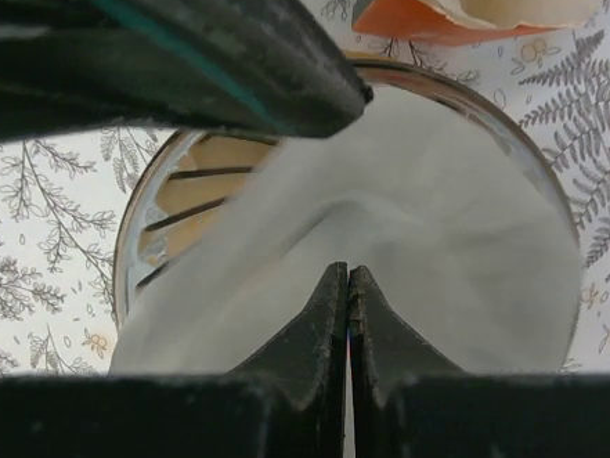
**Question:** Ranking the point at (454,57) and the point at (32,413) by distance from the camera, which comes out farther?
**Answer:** The point at (454,57).

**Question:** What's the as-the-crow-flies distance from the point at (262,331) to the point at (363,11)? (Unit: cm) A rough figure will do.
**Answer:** 13 cm.

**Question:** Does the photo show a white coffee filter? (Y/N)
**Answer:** Y.

